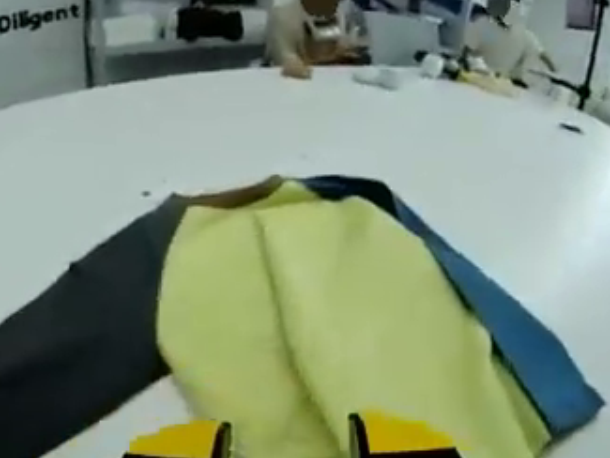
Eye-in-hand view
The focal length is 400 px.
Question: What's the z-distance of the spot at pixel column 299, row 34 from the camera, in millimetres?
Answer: It's about 1672 mm away.

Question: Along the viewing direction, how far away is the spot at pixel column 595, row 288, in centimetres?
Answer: About 37.0 cm.

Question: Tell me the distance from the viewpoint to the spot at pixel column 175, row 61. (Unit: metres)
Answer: Its depth is about 2.174 m.

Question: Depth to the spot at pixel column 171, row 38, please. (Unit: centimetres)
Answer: I'd estimate 182.4 cm.

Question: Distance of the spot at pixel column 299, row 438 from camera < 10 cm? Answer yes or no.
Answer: No.

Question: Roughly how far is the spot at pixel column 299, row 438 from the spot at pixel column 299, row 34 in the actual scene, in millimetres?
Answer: Somewhere around 1777 mm.

